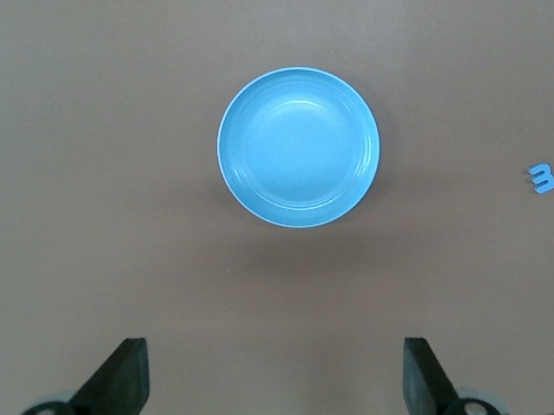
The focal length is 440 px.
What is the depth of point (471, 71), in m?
0.525
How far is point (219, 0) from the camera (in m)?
0.517
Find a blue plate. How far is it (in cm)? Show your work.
Location: (297, 144)
Edges: (217, 147), (378, 147)
Size in pixels = 378 - 217 = 161 px
Real size ≈ 19.7 cm
Depth = focal length * real size / size in pixels = 440 * 19.7 / 161 = 53.8 cm
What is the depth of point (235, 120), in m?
0.533
